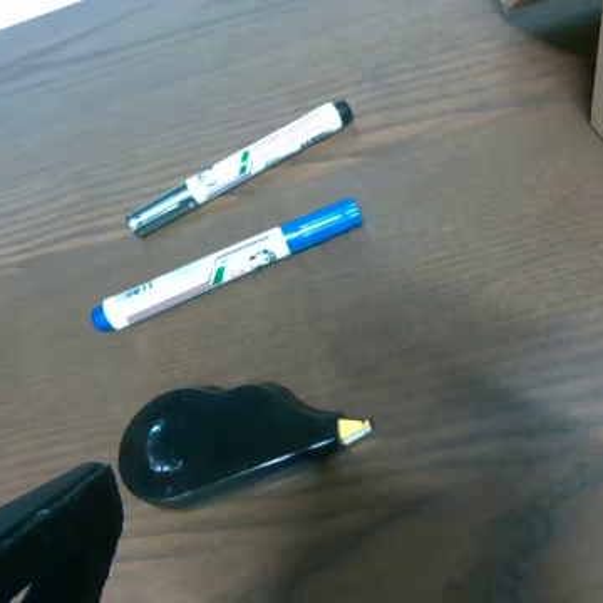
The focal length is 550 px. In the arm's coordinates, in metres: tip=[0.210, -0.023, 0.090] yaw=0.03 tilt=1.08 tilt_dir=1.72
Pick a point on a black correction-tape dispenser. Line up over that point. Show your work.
Black correction-tape dispenser: pixel (211, 438)
Going straight down, the gripper lands at: (432, 580)
Offset right in the image ≈ -0.078 m
Offset up in the image ≈ 0.048 m
Image right, in the arm's axes = (cos(yaw), sin(yaw)) = (cos(0.03), sin(0.03)) = (1.000, 0.030)
Image up, in the arm's axes = (-sin(yaw), cos(yaw)) = (-0.030, 1.000)
Move = offset right × image right + offset up × image up = -0.078 × (1.000, 0.030) + 0.048 × (-0.030, 1.000) = (-0.079, 0.046) m
Goal = tip + move = (0.210, -0.023) + (-0.079, 0.046) = (0.131, 0.023) m
Distance to move = √((-0.079)² + 0.046²) = 0.091 m
Lined up to begin with (within 0.02 m)? 0.091 ≥ 0.02, so no
